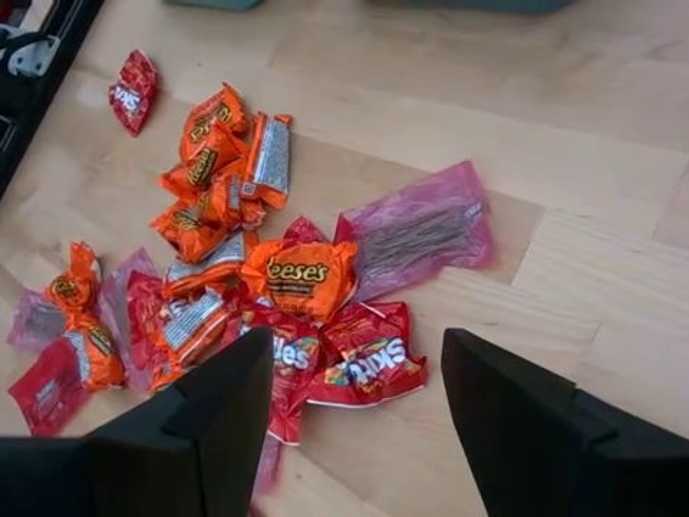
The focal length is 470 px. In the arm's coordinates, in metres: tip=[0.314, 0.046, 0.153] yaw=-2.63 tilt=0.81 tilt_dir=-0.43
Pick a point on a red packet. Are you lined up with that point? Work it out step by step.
Red packet: pixel (48, 392)
Where the gripper would land if lowered vertically: (501, 367)
Gap right in the picture ≈ -0.372 m
Gap up in the picture ≈ -0.016 m
Picture right, in the arm's axes = (cos(yaw), sin(yaw)) = (cos(-2.63), sin(-2.63)) = (-0.872, -0.490)
Picture up, in the arm's axes = (-sin(yaw), cos(yaw)) = (0.490, -0.872)
Move = gap right · picture right + gap up · picture up = -0.372 · (-0.872, -0.490) + (-0.016) · (0.490, -0.872) = (0.317, 0.196) m
Target = tip + move = (0.314, 0.046) + (0.317, 0.196) = (0.631, 0.242) m
Length of the move = √(0.317² + 0.196²) = 0.373 m
Lined up (within 0.02 m)? 0.373 ≥ 0.02, so no
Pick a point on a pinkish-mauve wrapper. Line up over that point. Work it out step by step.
Pinkish-mauve wrapper: pixel (447, 193)
Where the gripper would land if lowered vertically: (501, 367)
Gap right in the picture ≈ -0.022 m
Gap up in the picture ≈ 0.102 m
Picture right, in the arm's axes = (cos(yaw), sin(yaw)) = (cos(-2.63), sin(-2.63)) = (-0.872, -0.490)
Picture up, in the arm's axes = (-sin(yaw), cos(yaw)) = (0.490, -0.872)
Move = gap right · picture right + gap up · picture up = -0.022 · (-0.872, -0.490) + 0.102 · (0.490, -0.872) = (0.069, -0.078) m
Target = tip + move = (0.314, 0.046) + (0.069, -0.078) = (0.383, -0.032) m
Length of the move = √(0.069² + (-0.078)²) = 0.104 m
Lined up before moving (within 0.02 m)? 0.104 ≥ 0.02, so no
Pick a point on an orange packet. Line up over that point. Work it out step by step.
Orange packet: pixel (73, 287)
Where the gripper would land if lowered vertically: (501, 367)
Gap right in the picture ≈ -0.343 m
Gap up in the picture ≈ 0.073 m
Picture right, in the arm's axes = (cos(yaw), sin(yaw)) = (cos(-2.63), sin(-2.63)) = (-0.872, -0.490)
Picture up, in the arm's axes = (-sin(yaw), cos(yaw)) = (0.490, -0.872)
Move = gap right · picture right + gap up · picture up = -0.343 · (-0.872, -0.490) + 0.073 · (0.490, -0.872) = (0.335, 0.104) m
Target = tip + move = (0.314, 0.046) + (0.335, 0.104) = (0.649, 0.150) m
Length of the move = √(0.335² + 0.104²) = 0.351 m
Lined up before moving (within 0.02 m)? 0.351 ≥ 0.02, so no
